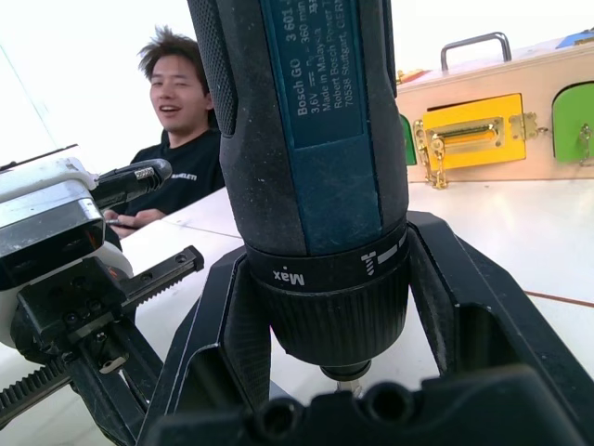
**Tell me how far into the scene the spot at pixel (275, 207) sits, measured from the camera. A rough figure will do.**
7 centimeters

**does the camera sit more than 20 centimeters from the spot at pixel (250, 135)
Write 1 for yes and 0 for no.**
0

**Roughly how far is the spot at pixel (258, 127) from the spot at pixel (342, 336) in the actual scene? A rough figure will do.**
5 centimeters

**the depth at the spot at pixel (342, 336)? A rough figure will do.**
8 centimeters

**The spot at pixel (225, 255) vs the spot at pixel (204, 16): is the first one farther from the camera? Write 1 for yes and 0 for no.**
1

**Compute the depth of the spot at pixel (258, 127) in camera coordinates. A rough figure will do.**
6 centimeters

